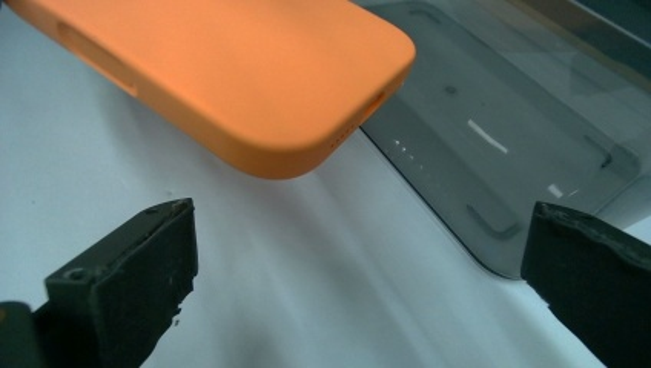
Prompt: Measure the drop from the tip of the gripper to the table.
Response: about 37 mm

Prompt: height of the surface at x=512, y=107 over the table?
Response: about 0 mm

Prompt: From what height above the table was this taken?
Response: about 128 mm

